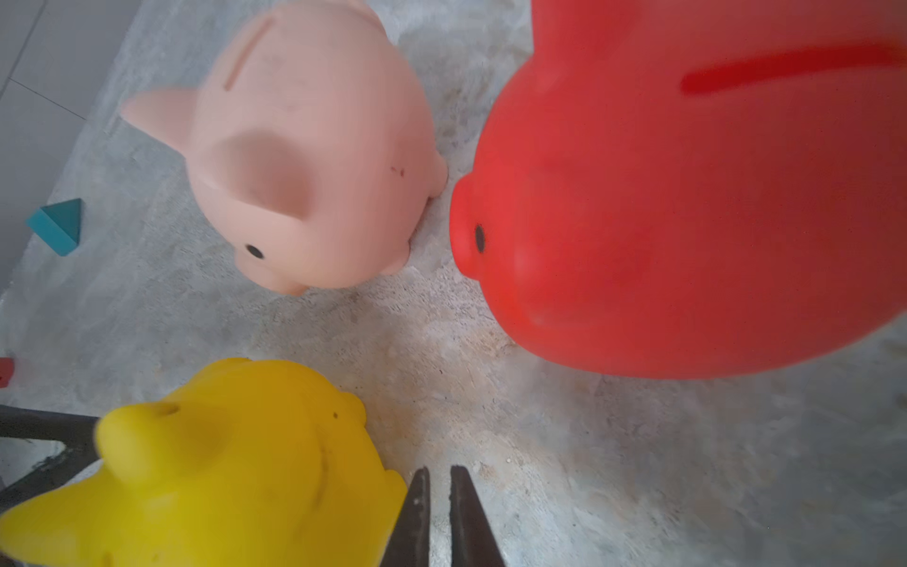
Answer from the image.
**Question:** Would the gripper have to move left or right to meet the pink pig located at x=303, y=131? Reply in plain English.
**Answer:** Left!

**Question:** What distance separates the yellow piggy bank from the camera, in m? Reply in plain English.
**Answer:** 0.104 meters or so.

**Question:** How far must the arm move sideways so the gripper is aligned with the yellow piggy bank, in m? Reply in plain English.
**Answer:** It comes to 0.065 meters to the left.

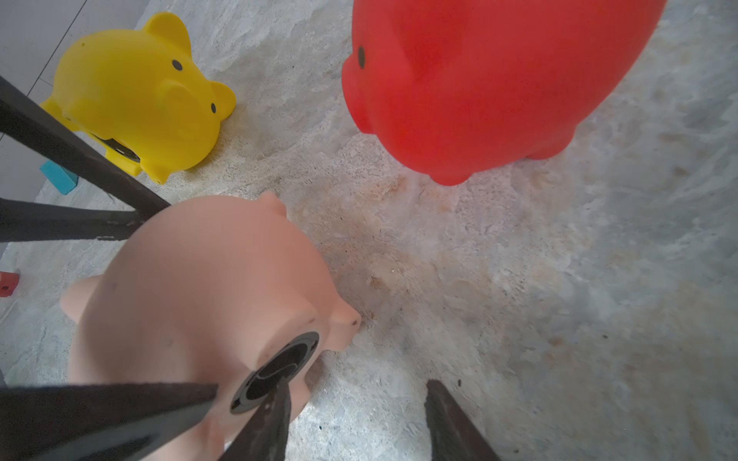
**Question:** Would the gripper have to move left or right to meet the yellow piggy bank? Reply in plain English.
**Answer:** Left!

**Question:** What distance separates the yellow piggy bank from the camera, in m? Reply in plain English.
**Answer:** 0.194 meters or so.

